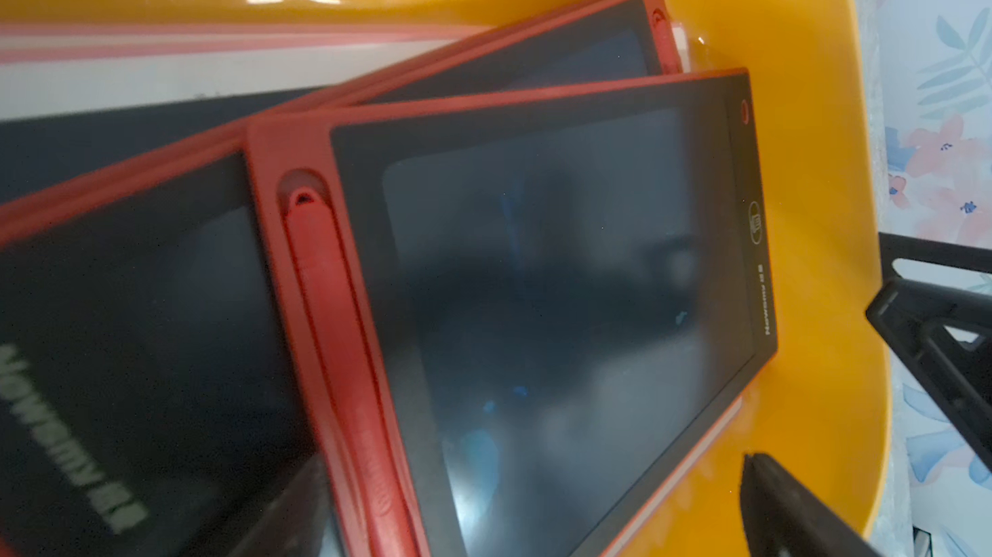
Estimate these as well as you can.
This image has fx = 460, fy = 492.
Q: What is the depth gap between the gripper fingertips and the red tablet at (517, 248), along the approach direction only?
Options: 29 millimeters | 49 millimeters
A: 49 millimeters
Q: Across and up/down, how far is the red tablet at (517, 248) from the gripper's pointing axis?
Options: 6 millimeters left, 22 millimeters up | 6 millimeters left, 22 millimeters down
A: 6 millimeters left, 22 millimeters up
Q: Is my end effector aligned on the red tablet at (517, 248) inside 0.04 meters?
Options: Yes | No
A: Yes
